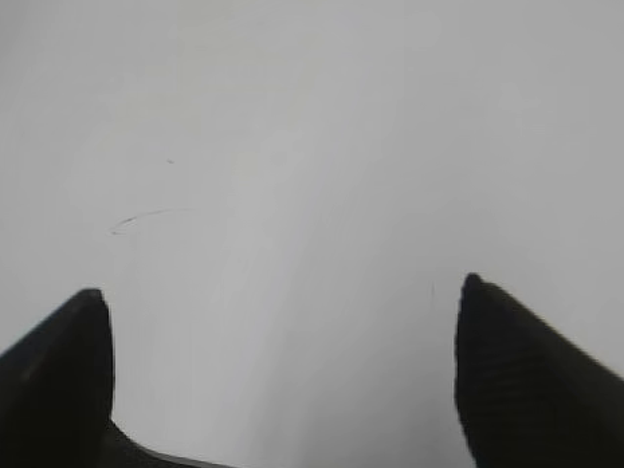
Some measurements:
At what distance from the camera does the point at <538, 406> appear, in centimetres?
9.1 centimeters
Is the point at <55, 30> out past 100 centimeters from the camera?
no
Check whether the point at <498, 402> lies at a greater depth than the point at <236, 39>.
no
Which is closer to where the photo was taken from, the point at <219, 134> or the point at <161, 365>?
the point at <161, 365>
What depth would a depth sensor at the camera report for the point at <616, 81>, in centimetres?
44.9 centimeters
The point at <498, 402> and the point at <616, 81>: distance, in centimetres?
40.9 centimeters
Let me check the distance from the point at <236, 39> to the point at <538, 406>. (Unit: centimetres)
40.6 centimeters
